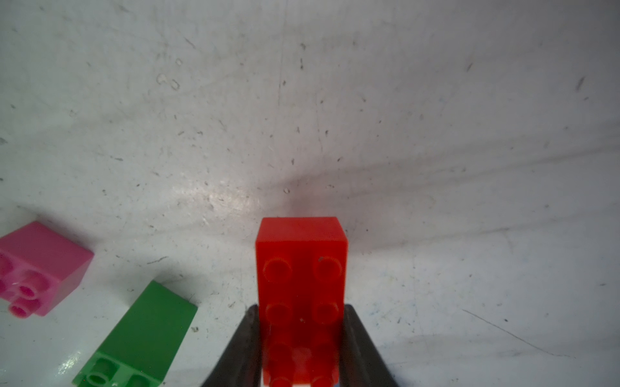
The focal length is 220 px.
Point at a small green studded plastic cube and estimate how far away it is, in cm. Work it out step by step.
Location: (132, 359)
Endpoints: (113, 328), (167, 370)
Size in the image = √((167 - 113)² + (370 - 328)²) = 68 px
True size ≈ 3.1 cm
Distance from the camera = focal length · true size / size in the image = 220 · 3.1 / 68 = 10.0 cm
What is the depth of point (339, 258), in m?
0.07
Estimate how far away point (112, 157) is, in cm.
9.9
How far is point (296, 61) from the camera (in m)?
0.08
